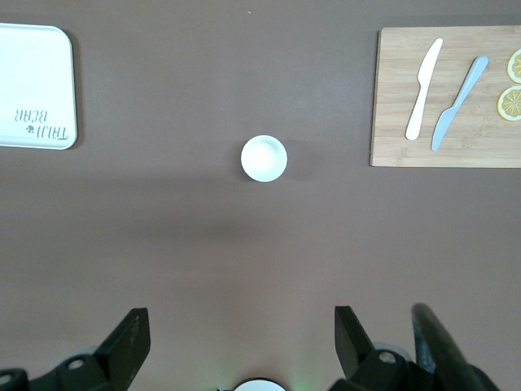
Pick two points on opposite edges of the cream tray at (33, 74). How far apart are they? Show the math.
True span ≈ 22.1 cm
Edges: (39, 25), (39, 147)
Span in pixels = 147 − 25 = 122 px
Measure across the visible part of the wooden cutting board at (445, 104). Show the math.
True span ≈ 23.9 cm
Edges: (445, 27), (445, 166)
Span in pixels = 166 − 27 = 139 px
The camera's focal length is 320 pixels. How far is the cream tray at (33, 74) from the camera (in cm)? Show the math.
Depth = focal length × true span / span in pixels = 320 × 22.1 / 122 = 58.0 cm
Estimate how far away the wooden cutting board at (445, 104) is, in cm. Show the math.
Depth = focal length × true span / span in pixels = 320 × 23.9 / 139 = 55.0 cm
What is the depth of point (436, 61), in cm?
54.2
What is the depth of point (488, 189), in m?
0.60
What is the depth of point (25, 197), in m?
0.64
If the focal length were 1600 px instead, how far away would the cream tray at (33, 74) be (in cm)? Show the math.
Depth = focal length × true span / span in pixels = 1600 × 22.1 / 122 = 289.8 cm
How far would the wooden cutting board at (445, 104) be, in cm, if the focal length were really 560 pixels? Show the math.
Depth = focal length × true span / span in pixels = 560 × 23.9 / 139 = 96.3 cm
